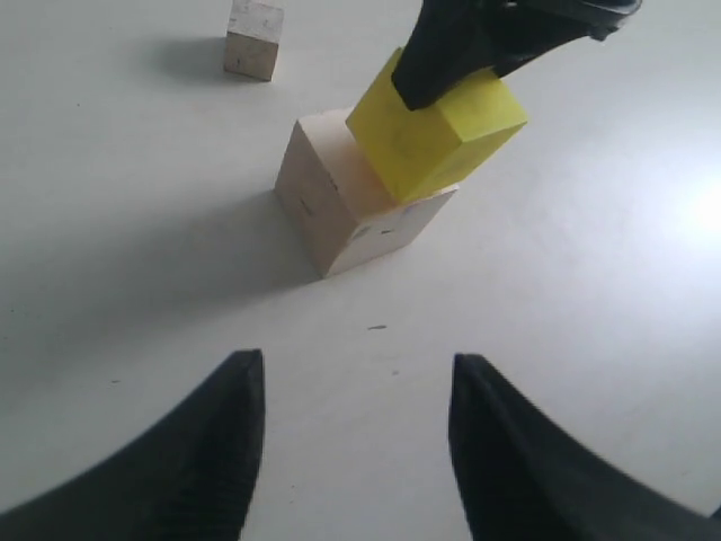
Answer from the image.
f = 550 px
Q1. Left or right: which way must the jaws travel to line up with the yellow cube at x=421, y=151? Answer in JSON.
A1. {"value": "right"}

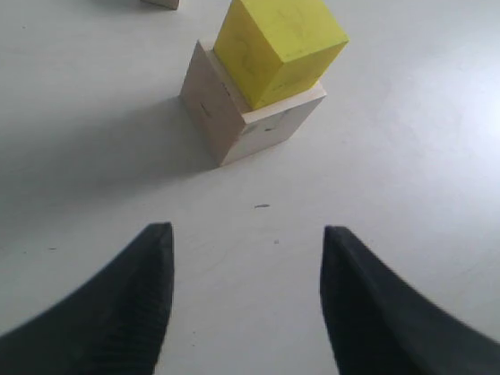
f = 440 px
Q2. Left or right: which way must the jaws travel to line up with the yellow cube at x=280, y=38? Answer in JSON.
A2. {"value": "right"}

